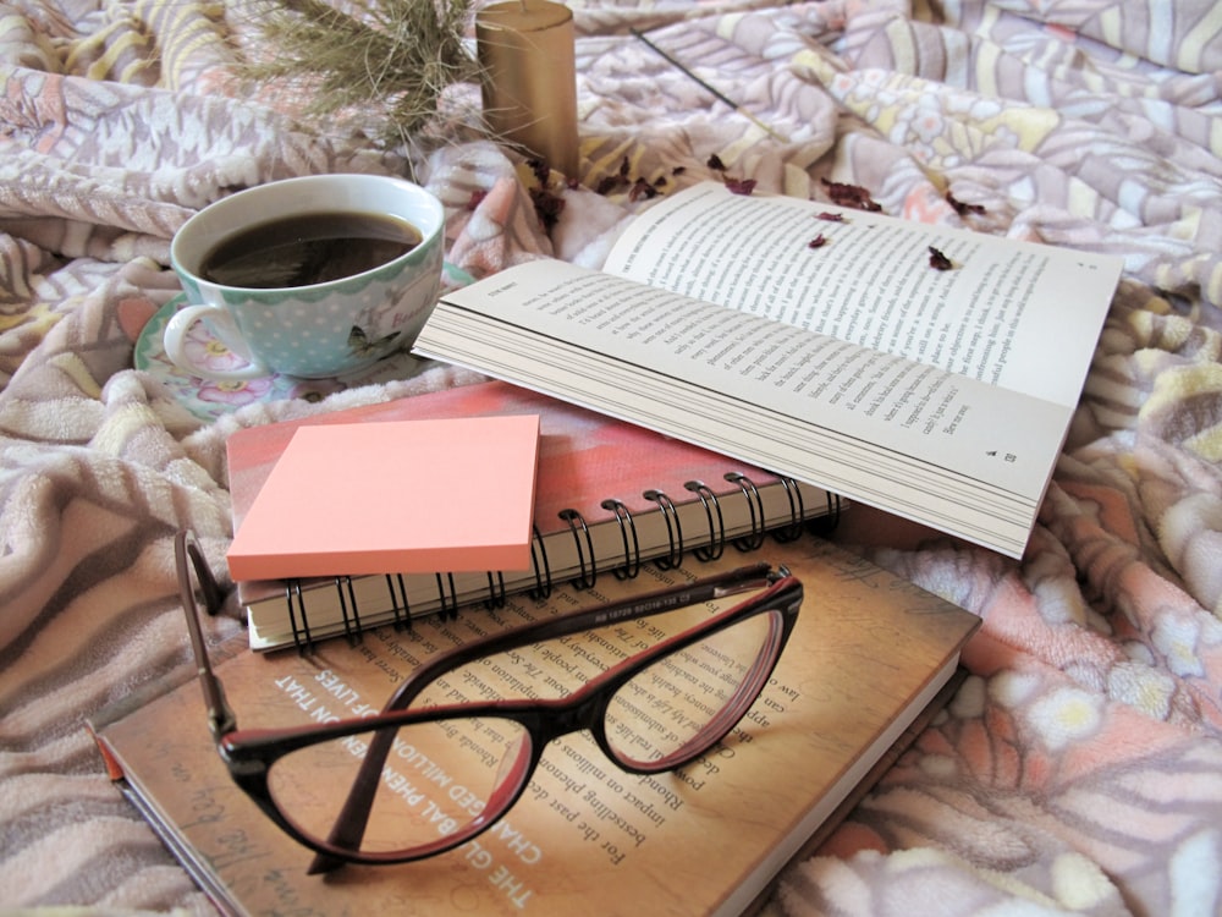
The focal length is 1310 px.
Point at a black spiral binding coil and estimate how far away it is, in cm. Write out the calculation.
Pixel: (583, 555)
Edges: (290, 624), (837, 497)
Apparent span = √((837 - 290)² + (624 - 497)²) = 562 px
True span ≈ 15.1 cm
Distance = focal length × true span / apparent span = 1310 × 15.1 / 562 = 35.2 cm
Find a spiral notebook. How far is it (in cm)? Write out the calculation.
Pixel: (574, 514)
Edges: (237, 528), (834, 494)
Apparent span = √((834 - 237)² + (528 - 494)²) = 598 px
True span ≈ 16.4 cm
Distance = focal length × true span / apparent span = 1310 × 16.4 / 598 = 35.9 cm
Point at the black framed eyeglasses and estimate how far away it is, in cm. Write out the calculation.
Pixel: (497, 742)
Edges: (238, 781), (781, 649)
Apparent span = √((781 - 238)² + (781 - 649)²) = 559 px
True span ≈ 12.9 cm
Distance = focal length × true span / apparent span = 1310 × 12.9 / 559 = 30.2 cm
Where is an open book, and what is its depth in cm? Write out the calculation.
Pixel: (815, 349)
Edges: (444, 300), (1079, 388)
Apparent span = √((1079 - 444)² + (388 - 300)²) = 641 px
True span ≈ 20.5 cm
Distance = focal length × true span / apparent span = 1310 × 20.5 / 641 = 41.9 cm
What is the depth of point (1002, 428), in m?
0.374
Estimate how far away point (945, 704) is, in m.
0.346
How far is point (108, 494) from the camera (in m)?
0.373
